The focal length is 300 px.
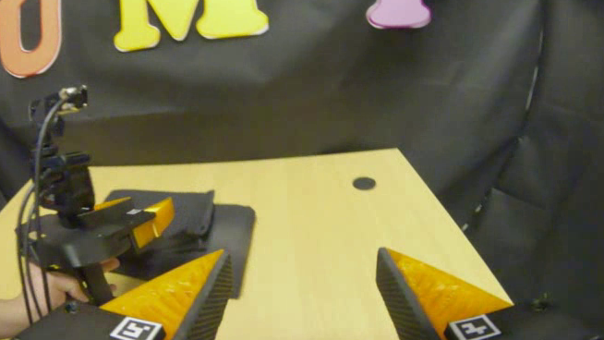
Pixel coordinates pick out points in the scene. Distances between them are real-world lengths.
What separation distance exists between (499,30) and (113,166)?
1.175 meters

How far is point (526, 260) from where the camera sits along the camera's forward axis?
783 mm

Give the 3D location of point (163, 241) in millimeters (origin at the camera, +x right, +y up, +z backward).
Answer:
(-256, -158, -494)

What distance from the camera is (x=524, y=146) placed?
72.8 cm

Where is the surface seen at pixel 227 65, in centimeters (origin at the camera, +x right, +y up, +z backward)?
(-15.8, 24.6, -57.0)

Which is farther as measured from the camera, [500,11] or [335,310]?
[500,11]

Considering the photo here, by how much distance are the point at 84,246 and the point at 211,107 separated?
49.1cm

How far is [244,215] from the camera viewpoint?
1.897 ft

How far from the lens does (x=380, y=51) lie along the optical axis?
1.977 feet

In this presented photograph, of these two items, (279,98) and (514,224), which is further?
(514,224)

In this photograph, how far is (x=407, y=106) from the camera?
71.8cm

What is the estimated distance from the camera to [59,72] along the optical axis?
0.505 metres

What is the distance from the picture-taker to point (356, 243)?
51.8 cm

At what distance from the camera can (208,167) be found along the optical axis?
2.475 ft

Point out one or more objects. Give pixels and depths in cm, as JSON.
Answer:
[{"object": "jeans", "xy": [193, 215], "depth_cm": 56.3}]

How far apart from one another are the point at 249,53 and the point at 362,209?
436 millimetres

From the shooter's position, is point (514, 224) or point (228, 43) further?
point (514, 224)

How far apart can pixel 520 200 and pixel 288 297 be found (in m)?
0.828
